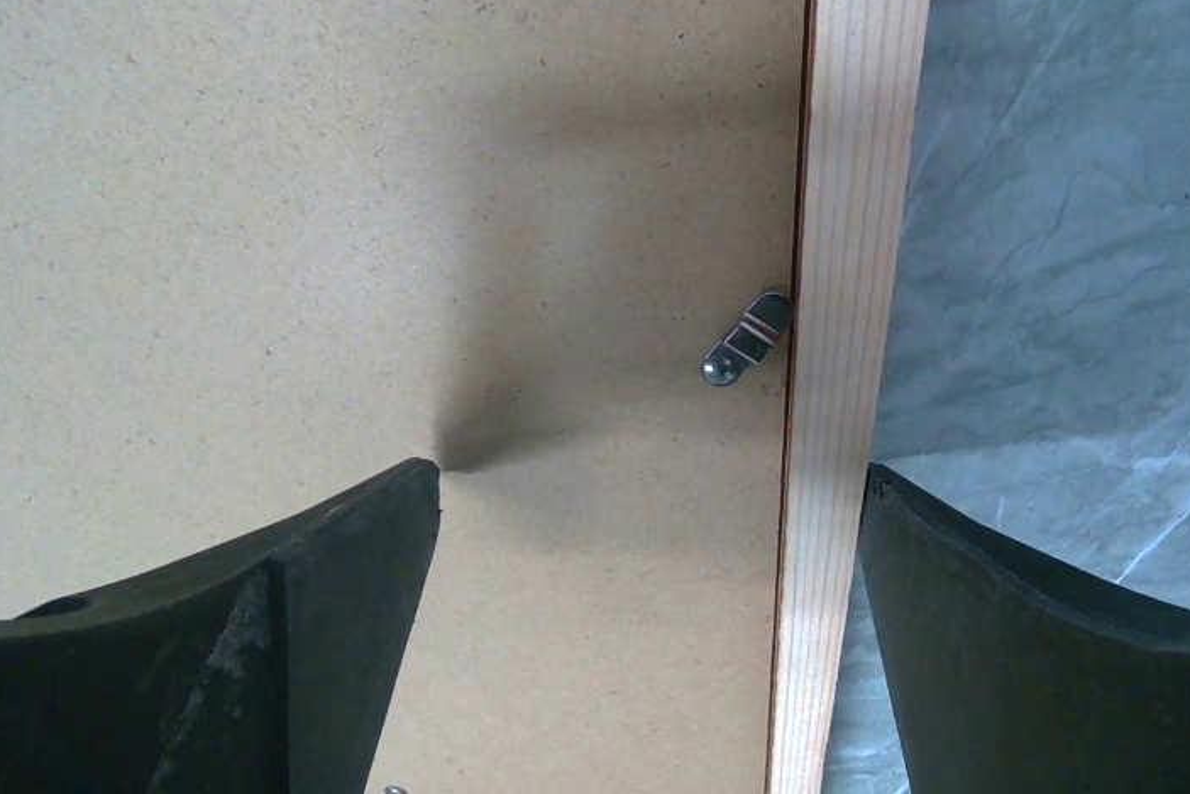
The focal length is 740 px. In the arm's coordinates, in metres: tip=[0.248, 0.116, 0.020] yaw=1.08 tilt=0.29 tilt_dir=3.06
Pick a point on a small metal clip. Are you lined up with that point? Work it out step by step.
Small metal clip: at (764, 324)
Spot straight below the gripper: (648, 449)
Offset right in the picture: about 0.022 m
Offset up in the picture: about 0.031 m
Picture right, in the arm's axes = (cos(yaw), sin(yaw)) = (cos(1.08), sin(1.08)) = (0.471, 0.882)
Picture up, in the arm's axes = (-sin(yaw), cos(yaw)) = (-0.882, 0.471)
Move = offset right * picture right + offset up * picture up = 0.022 * (0.471, 0.882) + 0.031 * (-0.882, 0.471) = (-0.017, 0.034) m
Target = tip + move = (0.248, 0.116) + (-0.017, 0.034) = (0.231, 0.150) m
Distance to move = sqrt((-0.017)^2 + 0.034^2) = 0.038 m
Lined up (within 0.02 m)? 0.038 >= 0.02, so no
